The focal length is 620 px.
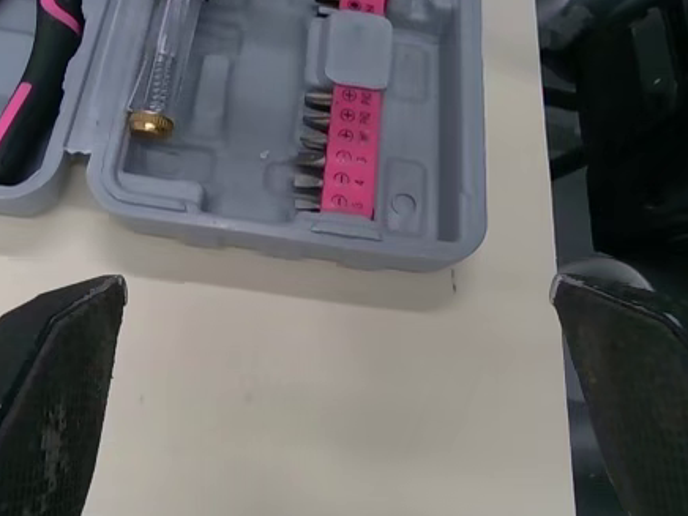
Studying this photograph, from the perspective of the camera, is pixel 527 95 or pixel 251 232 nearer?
pixel 251 232

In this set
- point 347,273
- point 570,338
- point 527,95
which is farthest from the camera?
point 527,95

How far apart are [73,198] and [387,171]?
0.329 feet

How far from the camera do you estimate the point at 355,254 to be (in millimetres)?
183

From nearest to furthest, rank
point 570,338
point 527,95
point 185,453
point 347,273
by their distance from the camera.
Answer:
point 570,338 < point 185,453 < point 347,273 < point 527,95

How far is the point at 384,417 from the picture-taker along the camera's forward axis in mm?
183

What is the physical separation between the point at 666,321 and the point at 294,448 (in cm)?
12.0

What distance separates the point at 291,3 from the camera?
0.711 feet

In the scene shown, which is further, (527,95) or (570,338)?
(527,95)

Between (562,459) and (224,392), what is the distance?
0.335 ft

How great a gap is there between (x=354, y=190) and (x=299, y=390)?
6.3cm

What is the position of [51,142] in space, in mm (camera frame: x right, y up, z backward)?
(-87, 34, -175)

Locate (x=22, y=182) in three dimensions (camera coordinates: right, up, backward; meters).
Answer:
(-0.096, 0.022, -0.175)

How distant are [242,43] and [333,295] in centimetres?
9.3

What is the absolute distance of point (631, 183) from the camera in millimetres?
304

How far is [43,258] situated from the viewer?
17.5 cm

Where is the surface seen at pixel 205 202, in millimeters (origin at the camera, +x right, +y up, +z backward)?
(-41, 17, -182)

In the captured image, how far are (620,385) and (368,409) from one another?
0.10 meters

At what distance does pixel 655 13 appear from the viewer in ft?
0.95

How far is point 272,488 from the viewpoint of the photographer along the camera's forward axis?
170mm

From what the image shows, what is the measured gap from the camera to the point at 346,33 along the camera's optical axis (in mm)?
206

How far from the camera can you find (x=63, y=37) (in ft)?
0.62
